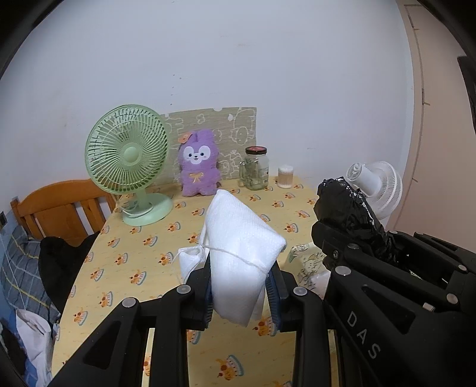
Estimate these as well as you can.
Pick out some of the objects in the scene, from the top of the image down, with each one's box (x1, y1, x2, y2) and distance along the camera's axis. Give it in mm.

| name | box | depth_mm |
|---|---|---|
| green desk fan | [85, 105, 173, 226] | 327 |
| purple plush toy | [178, 129, 220, 196] | 564 |
| glass jar | [239, 146, 269, 191] | 601 |
| white fan | [345, 161, 402, 220] | 632 |
| cotton swab container | [277, 165, 294, 188] | 636 |
| black plastic bag | [314, 177, 397, 266] | 105 |

